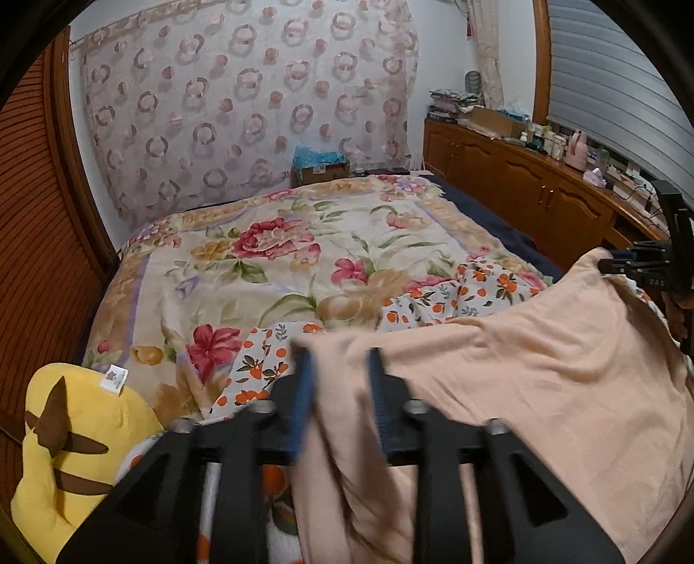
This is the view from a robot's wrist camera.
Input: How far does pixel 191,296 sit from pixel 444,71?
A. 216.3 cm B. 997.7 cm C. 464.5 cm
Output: A.
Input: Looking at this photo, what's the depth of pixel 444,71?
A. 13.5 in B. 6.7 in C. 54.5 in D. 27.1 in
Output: C.
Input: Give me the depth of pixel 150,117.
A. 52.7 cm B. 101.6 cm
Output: B.
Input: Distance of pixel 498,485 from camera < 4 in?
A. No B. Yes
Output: B.
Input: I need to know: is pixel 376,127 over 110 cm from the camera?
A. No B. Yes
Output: B.
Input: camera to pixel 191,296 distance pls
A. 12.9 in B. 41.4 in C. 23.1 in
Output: C.
